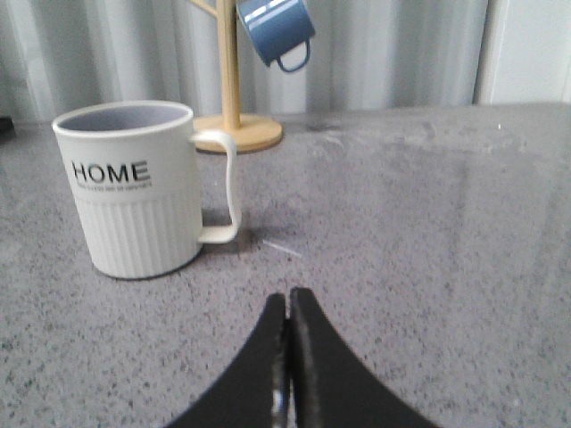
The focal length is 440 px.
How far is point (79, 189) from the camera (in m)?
0.255
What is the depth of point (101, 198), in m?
0.252
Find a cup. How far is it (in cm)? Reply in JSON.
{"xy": [278, 26], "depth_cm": 46.1}
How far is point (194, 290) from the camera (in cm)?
26.8
